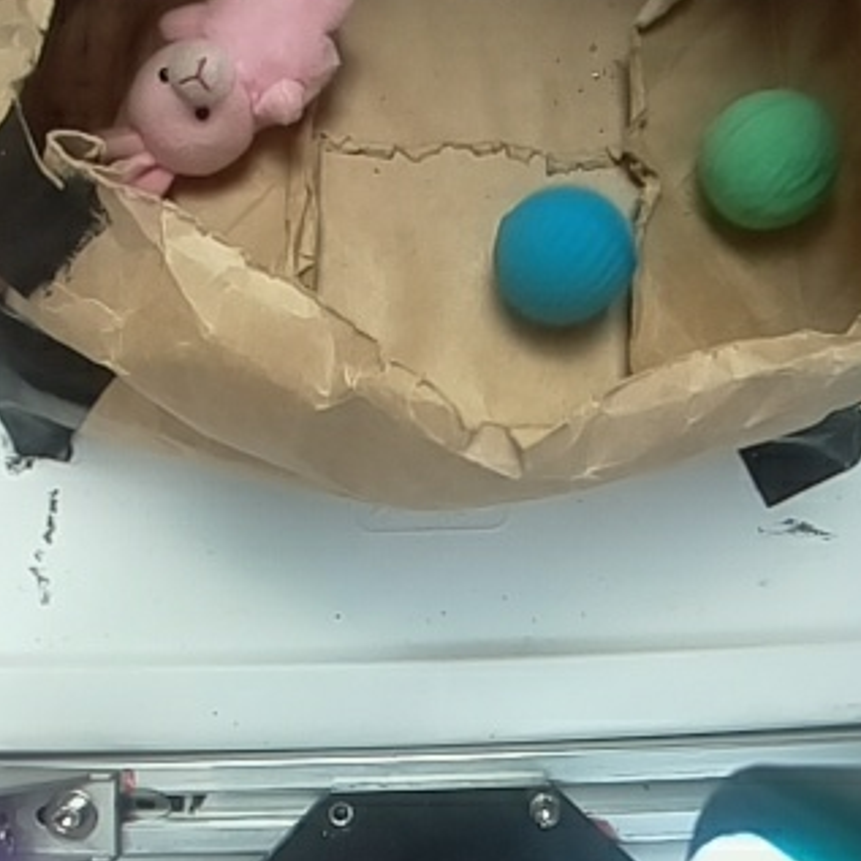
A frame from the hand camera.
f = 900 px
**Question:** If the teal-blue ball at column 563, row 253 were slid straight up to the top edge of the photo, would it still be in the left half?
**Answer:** no

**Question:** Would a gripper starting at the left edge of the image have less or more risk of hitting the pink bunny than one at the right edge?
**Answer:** more

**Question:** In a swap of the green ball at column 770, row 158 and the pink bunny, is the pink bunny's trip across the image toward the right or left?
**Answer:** right

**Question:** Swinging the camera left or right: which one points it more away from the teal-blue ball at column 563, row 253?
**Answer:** left

